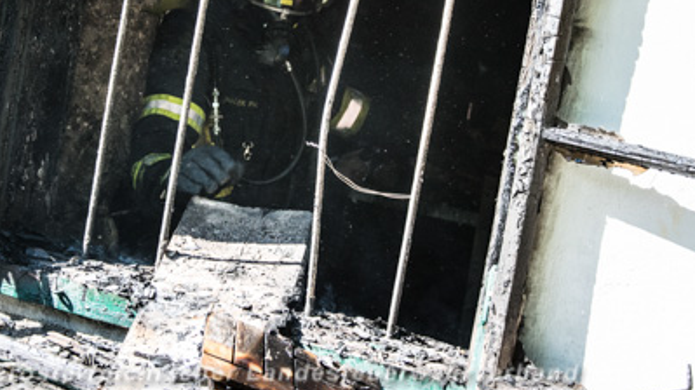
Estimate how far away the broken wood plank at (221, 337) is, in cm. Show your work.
Edge pixels: (222, 312), (217, 358)
Actual size ~ 11.9 cm
Size in the image = sqrt((222 - 217)**2 + (358 - 312)**2) = 46 px
Focal length ~ 970 px
Distance = focal length * actual size / size in the image = 970 * 11.9 / 46 = 250.9 cm
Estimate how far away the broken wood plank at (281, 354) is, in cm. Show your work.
Edge pixels: (279, 333), (279, 381)
Actual size ~ 12.2 cm
Size in the image = 381 - 333 = 48 px
Distance = focal length * actual size / size in the image = 970 * 12.2 / 48 = 246.5 cm
